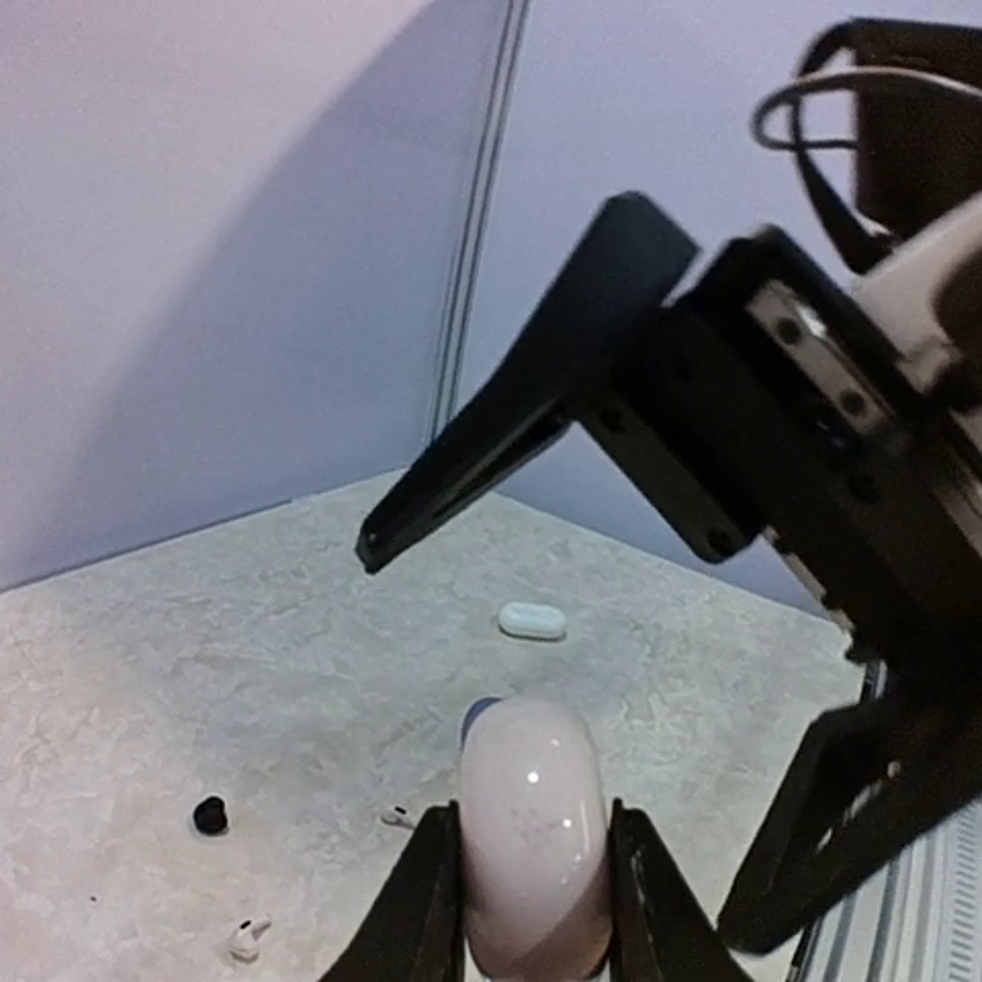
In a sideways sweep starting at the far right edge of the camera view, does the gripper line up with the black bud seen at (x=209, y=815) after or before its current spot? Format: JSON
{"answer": "after"}

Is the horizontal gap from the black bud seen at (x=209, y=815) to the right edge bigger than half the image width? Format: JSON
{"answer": "yes"}

